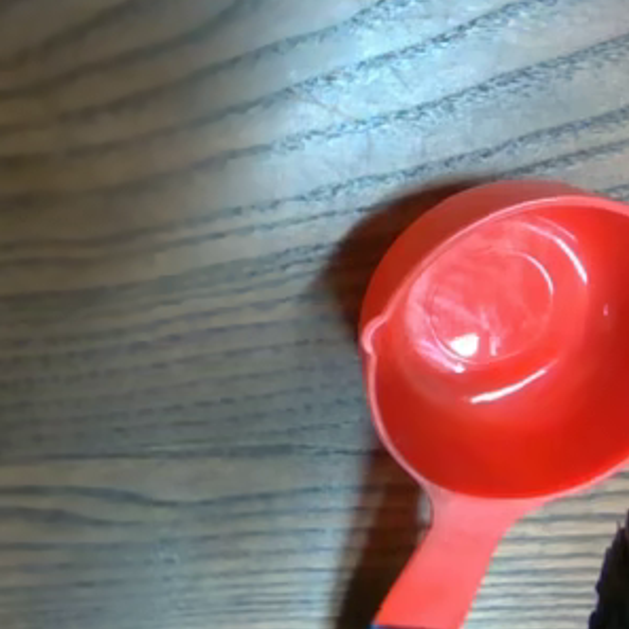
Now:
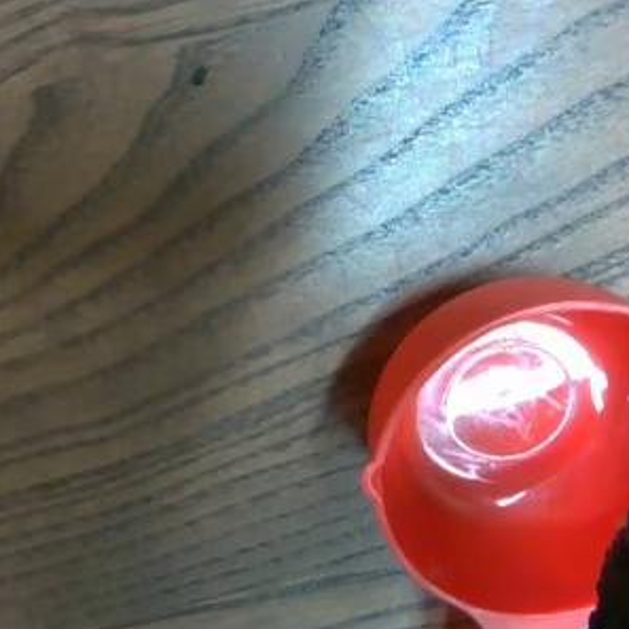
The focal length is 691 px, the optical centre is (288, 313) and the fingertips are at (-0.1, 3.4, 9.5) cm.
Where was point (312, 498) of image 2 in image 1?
[283, 364]
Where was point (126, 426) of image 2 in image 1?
[116, 253]
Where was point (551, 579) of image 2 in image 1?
[504, 471]
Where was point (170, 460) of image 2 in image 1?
[152, 297]
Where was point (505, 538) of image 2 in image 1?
[469, 433]
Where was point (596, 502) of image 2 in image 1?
[556, 411]
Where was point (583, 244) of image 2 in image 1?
[592, 173]
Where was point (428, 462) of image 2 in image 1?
[409, 350]
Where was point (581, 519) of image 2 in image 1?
[541, 425]
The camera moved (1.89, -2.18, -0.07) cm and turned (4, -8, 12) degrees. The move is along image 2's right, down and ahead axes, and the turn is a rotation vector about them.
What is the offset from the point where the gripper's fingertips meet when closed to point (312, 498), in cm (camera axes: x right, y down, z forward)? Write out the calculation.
In image 1: (283, 364)
Lens distortion: small
Corrected for the turn = (283, 364) rotated by (-4, 8, -12) degrees = (396, 403)
Disparity in y = 403 - 498 = -95 px
Pixels from centre = 403 - 313 = 90 px
Depth = (focal length * move down - pixels from centre * move ahead) / disparity = (691 * (-2.18) - 90 * (-0.07)) / (-95) = (-1506.38 - (-6.3)) / (-95) = -1500.08 / (-95) = 15.8 cm
Right of the camera = (x - centre x) * depth / focal length = (312 - 288) * 15.8 / 691 = 0.5 cm
Down from the camera = (y - centre y) * depth / focal length = (498 - 313) * 15.8 / 691 = 4.2 cm
Offset = (right, down, depth) - fingertips = (0.5, 4.2, 15.8) - (-0.1, 3.4, 9.5) = (0.6, 0.8, 6.3) cm
Between the fingers? no
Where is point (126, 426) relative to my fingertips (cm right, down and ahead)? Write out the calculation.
In image 1: (116, 253)
Lens distortion: small
Corrected for the turn = (116, 253) rotated by (-4, 8, -12) degrees = (212, 328)
Disparity in y = 328 - 426 = -98 px
Pixels from centre = 328 - 313 = 15 px
Depth = (focal length * move down - pixels from centre * move ahead) / disparity = (691 * (-2.18) - 15 * (-0.07)) / (-98) = (-1506.38 - (-1.05)) / (-98) = -1505.33 / (-98) = 15.4 cm
Right of the camera = (x - centre x) * depth / focal length = (126 - 288) * 15.4 / 691 = -3.6 cm
Down from the camera = (y - centre y) * depth / focal length = (426 - 313) * 15.4 / 691 = 2.5 cm
Offset = (right, down, depth) - fingertips = (-3.6, 2.5, 15.4) - (-0.1, 3.4, 9.5) = (-3.5, -0.9, 5.9) cm
Between the fingers? no
